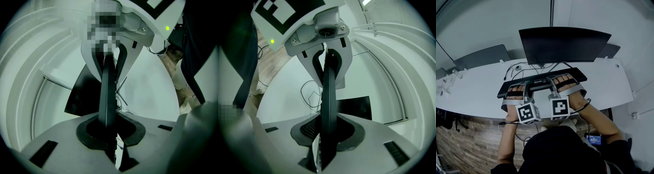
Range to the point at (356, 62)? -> 1.087 meters
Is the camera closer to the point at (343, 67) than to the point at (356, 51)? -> Yep
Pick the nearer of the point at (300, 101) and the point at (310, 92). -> The point at (300, 101)
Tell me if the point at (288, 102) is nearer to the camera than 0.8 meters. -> Yep
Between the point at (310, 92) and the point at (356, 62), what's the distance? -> 1.242 meters
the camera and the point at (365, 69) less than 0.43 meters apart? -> Nope
